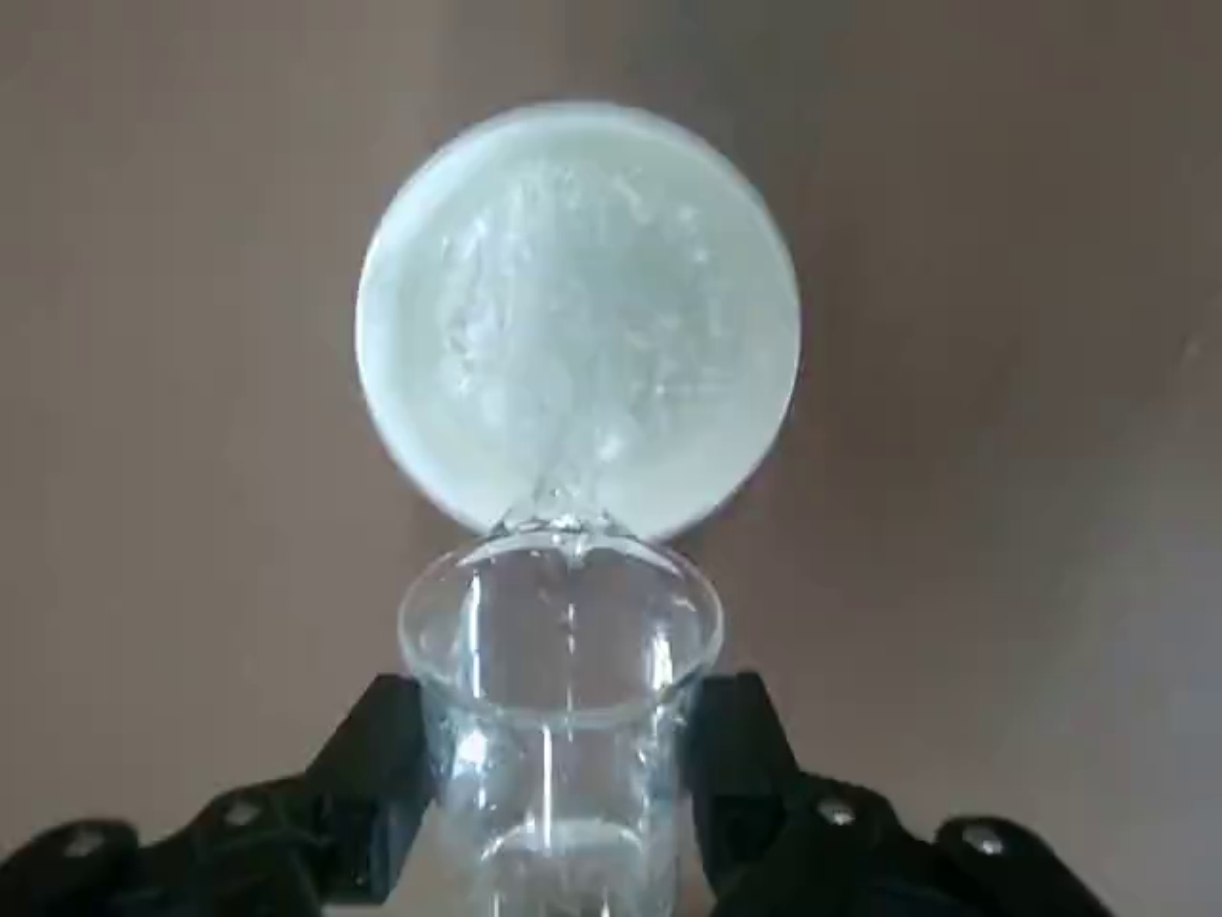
Input: open gripper how much for the white bowl? Give it in mm. Return JSON.
Output: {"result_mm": 118}
Input: Work out how far the white bowl is from the camera's viewpoint. Give it in mm. Return JSON.
Output: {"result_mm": 205}
